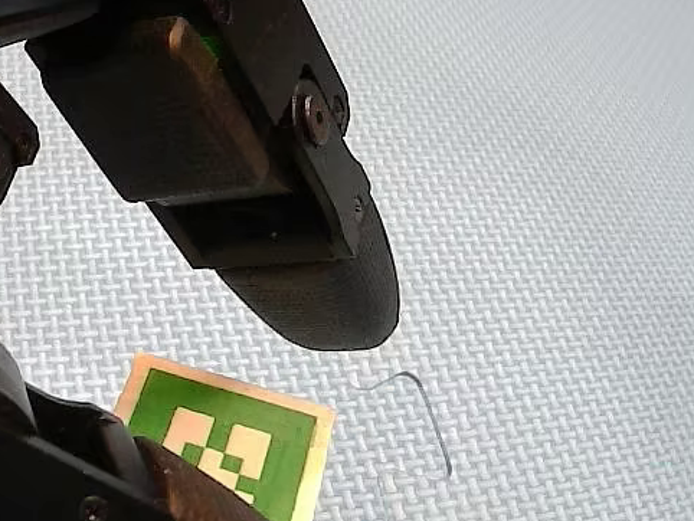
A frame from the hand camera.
Of the two, the spot at pixel x=622, y=174 and the spot at pixel x=668, y=102, which is closest to the camera?

the spot at pixel x=622, y=174

does the spot at pixel x=385, y=379 exceed 110 millimeters in distance from the camera

yep

Estimate the distance between the camera and the spot at pixel x=408, y=127.

~334 millimeters

